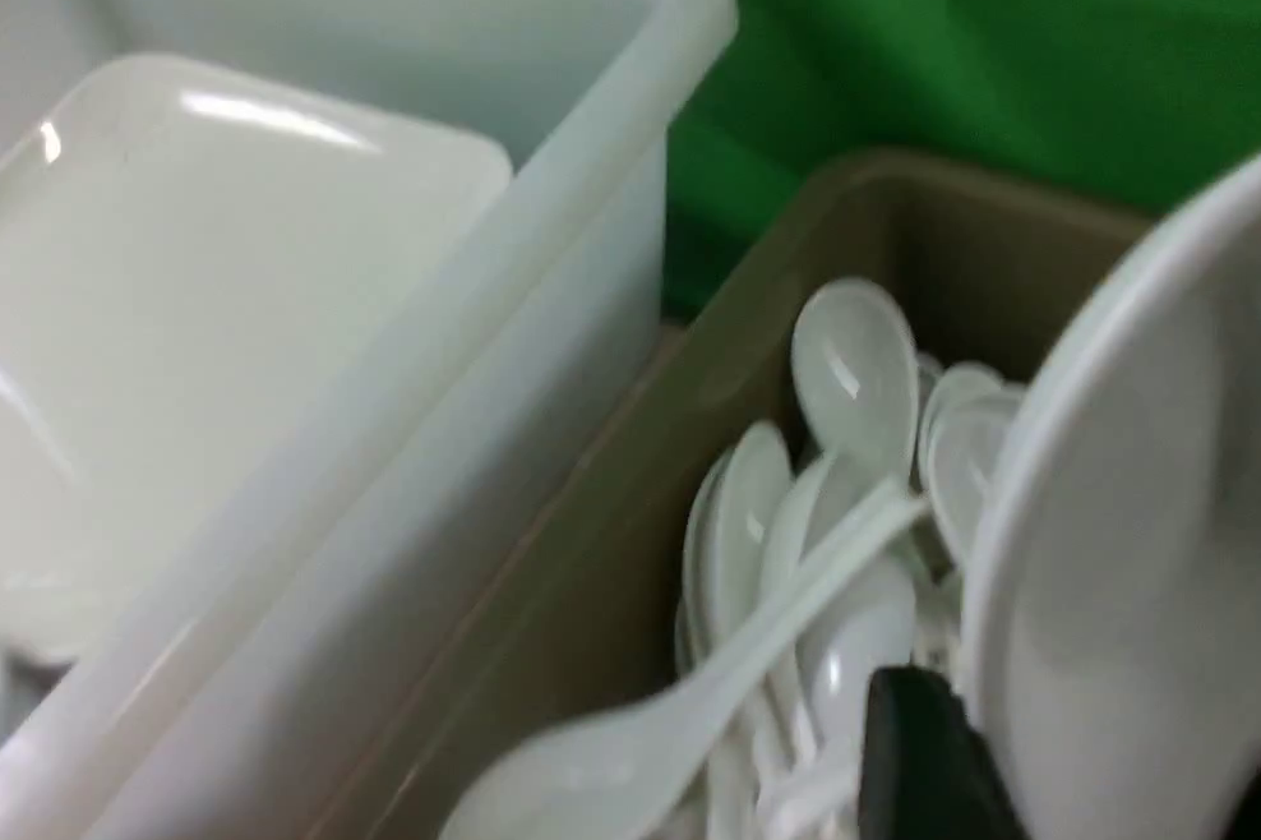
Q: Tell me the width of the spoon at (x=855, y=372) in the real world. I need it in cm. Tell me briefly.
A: The spoon at (x=855, y=372) has a width of 3.5 centimetres.
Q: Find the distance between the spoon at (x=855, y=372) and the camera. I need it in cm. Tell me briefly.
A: Seen from the camera, the spoon at (x=855, y=372) lies at a depth of 32.7 centimetres.
